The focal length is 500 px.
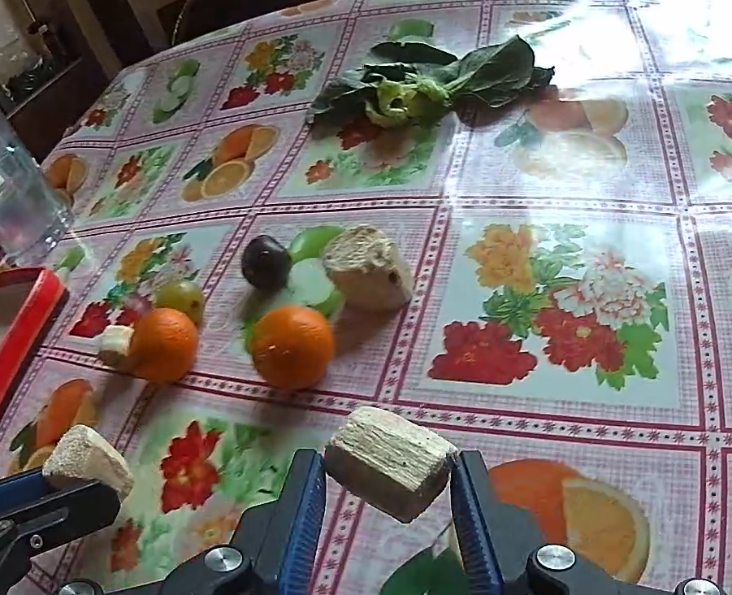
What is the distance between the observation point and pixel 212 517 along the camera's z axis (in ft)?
0.576

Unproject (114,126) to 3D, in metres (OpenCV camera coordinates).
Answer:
(-0.276, -0.192, 0.479)

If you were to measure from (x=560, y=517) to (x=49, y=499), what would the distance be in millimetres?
175

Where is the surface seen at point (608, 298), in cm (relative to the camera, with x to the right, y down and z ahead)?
(10.0, -0.1, 18.9)

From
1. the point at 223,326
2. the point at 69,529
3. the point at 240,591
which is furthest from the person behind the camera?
the point at 223,326

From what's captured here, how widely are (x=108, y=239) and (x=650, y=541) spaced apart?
40.5 centimetres

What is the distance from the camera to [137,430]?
0.218 m

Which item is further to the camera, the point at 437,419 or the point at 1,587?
the point at 437,419

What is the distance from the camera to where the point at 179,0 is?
1.584 metres

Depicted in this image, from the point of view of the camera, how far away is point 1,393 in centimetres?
26.0

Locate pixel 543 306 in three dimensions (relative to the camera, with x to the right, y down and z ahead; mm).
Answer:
(73, 3, 198)

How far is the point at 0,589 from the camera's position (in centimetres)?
10.0

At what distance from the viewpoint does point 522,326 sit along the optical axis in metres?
0.195

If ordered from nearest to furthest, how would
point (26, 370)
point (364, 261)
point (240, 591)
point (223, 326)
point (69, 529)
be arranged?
1. point (240, 591)
2. point (69, 529)
3. point (364, 261)
4. point (223, 326)
5. point (26, 370)

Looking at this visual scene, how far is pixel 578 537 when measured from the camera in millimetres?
133

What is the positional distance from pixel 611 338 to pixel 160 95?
495mm

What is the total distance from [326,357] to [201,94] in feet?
1.215

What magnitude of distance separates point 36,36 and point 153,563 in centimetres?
176.2

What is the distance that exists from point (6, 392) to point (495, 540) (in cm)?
32.3

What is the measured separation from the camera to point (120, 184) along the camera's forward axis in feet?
1.410

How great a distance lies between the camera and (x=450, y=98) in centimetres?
31.0

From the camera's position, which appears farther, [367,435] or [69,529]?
[69,529]

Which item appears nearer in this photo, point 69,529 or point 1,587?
point 1,587
